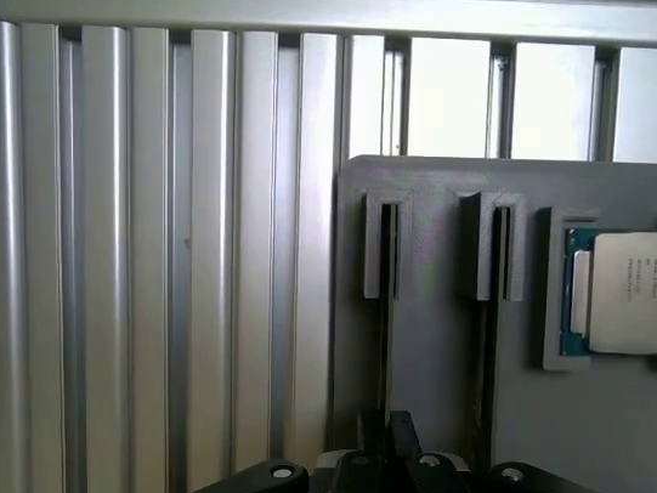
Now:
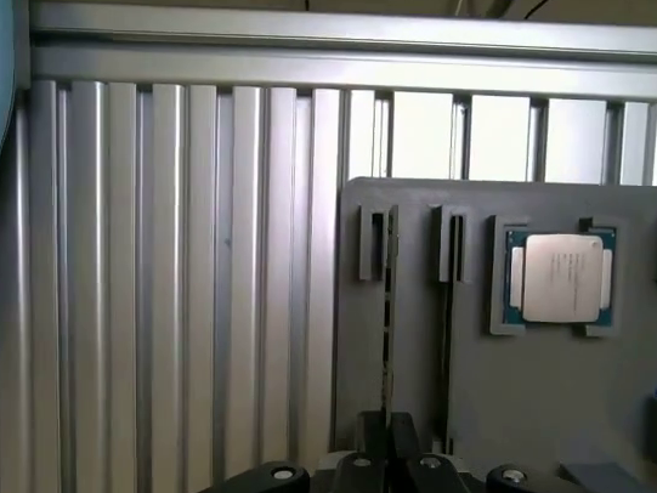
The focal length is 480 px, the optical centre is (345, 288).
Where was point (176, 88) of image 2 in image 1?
[114, 31]
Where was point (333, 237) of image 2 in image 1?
[328, 232]
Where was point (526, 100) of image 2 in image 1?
[590, 49]
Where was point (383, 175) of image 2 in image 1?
[395, 152]
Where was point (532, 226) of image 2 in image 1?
[602, 222]
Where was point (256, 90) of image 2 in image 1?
[224, 34]
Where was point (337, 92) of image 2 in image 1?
[333, 38]
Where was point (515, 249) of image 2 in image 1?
[578, 253]
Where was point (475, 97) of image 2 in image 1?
[521, 46]
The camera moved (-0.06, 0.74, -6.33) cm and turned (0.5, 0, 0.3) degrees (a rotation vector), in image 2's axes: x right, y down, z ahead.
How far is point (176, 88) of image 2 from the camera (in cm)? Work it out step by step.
Same point in image 1: (114, 31)
Lens distortion: small
With the camera's turn undone = (114, 31) rotated by (-0.5, 0, -0.3) degrees = (114, 38)
Disparity in x = 114 − 176 = -62 px
Pixels from centre = 114 − 345 = -231 px
Depth = (focal length × move right − pixels from centre × move ahead) / disparity = (480 × (-0.06) − (-231) × (-6.33)) / (-62) = (-28.8 − 1462.23) / (-62) = -1491.03 / (-62) = 24.0 cm
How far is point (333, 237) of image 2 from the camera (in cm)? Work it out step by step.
Same point in image 1: (328, 232)
Lens distortion: small
With the camera's turn undone = (328, 232) rotated by (-0.5, 0, -0.3) degrees = (328, 236)
Disparity in x = 328 − 333 = -5 px, too small to triangulate
Depth by eye ≈ 24.3 cm
